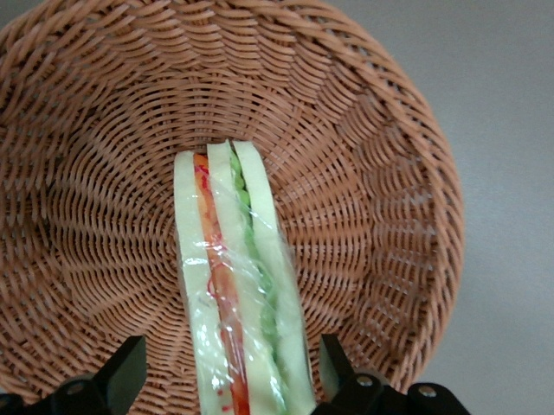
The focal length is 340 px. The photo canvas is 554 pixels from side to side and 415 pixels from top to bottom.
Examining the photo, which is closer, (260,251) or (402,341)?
(260,251)

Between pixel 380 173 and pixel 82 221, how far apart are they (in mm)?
195

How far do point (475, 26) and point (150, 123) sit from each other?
214mm

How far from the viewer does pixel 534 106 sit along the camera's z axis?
0.728 ft

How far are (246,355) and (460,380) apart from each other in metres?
0.22

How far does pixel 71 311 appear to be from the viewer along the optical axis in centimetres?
23.4

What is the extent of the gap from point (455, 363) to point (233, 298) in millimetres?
218

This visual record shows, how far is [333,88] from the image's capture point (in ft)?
0.61

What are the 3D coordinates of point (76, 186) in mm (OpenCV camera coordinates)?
(-132, -17, 217)

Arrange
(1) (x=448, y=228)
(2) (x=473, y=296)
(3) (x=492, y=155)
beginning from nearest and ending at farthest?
(1) (x=448, y=228)
(3) (x=492, y=155)
(2) (x=473, y=296)

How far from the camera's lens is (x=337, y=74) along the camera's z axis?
174mm

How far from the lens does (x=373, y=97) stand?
0.17 m

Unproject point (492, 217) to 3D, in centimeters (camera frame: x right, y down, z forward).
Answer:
(15.2, 0.4, 23.9)

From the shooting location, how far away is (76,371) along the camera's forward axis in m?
0.23

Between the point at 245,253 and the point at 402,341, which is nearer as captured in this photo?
the point at 245,253

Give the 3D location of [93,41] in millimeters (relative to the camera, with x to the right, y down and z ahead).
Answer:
(-96, -88, 173)

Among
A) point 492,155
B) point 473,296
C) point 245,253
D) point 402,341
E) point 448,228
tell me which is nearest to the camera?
point 245,253

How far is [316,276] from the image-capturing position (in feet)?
0.75

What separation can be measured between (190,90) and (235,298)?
0.13 metres

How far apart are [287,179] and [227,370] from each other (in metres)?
0.12

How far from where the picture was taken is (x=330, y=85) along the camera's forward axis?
18.5 cm

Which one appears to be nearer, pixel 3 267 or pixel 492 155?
pixel 3 267

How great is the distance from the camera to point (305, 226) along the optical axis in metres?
0.22
